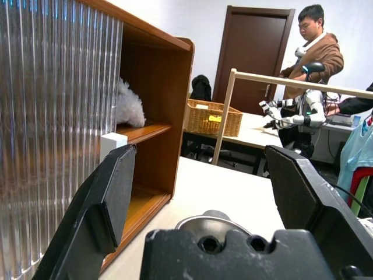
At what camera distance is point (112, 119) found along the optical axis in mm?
267

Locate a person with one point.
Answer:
(315, 52)

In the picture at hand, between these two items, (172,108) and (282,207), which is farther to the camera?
(172,108)

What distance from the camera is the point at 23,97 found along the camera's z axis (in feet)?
0.559

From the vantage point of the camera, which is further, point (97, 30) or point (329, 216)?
point (97, 30)

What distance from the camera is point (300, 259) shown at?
0.186 ft

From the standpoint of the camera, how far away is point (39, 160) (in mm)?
194

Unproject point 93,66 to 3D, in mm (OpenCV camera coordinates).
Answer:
(-92, -74, 225)

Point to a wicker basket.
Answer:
(212, 117)

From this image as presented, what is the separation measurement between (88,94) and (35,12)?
0.081 metres

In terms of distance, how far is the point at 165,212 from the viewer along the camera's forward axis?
49.6 centimetres

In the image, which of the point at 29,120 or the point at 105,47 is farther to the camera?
the point at 105,47

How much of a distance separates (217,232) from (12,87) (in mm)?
345

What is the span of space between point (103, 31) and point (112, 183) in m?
0.202

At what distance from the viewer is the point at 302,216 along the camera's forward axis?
79 millimetres

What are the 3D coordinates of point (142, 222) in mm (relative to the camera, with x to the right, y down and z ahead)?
(-80, 146, 415)

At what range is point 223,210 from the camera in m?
0.536

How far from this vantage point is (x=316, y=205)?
0.072m

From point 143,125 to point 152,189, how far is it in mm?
170
